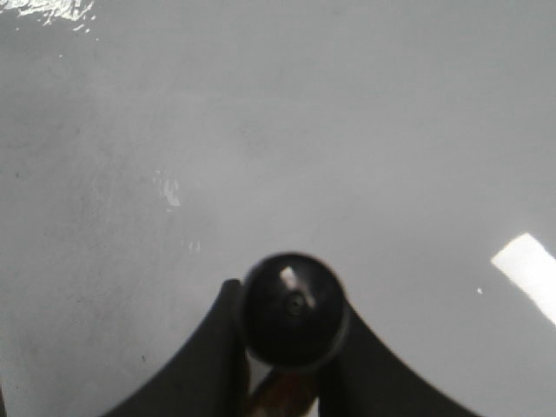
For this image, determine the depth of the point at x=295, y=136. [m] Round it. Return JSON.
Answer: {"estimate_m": 0.20}
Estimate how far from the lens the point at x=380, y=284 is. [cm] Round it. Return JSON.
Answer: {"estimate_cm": 18}
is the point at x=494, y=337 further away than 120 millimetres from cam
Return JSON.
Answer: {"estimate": true}
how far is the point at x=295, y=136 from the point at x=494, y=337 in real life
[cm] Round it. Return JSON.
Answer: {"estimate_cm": 12}
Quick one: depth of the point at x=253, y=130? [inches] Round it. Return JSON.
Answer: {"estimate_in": 8}
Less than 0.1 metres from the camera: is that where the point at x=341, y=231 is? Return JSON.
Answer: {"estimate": false}
